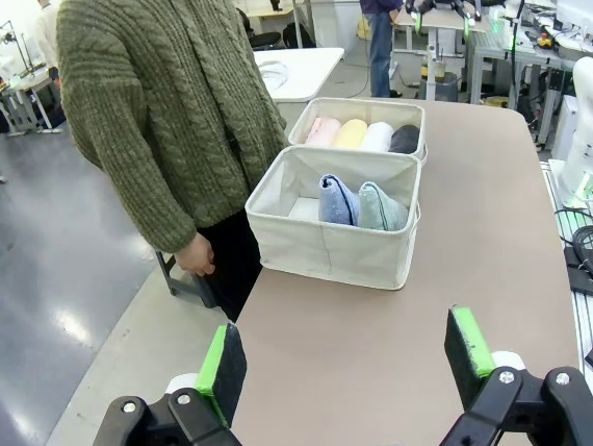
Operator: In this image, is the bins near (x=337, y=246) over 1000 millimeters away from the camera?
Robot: No
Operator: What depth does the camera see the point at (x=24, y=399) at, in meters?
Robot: 1.414 meters
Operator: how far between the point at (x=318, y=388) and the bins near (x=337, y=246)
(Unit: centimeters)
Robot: 22.5 centimeters
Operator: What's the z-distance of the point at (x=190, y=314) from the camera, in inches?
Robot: 68.2 inches
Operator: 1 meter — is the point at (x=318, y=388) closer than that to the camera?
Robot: Yes
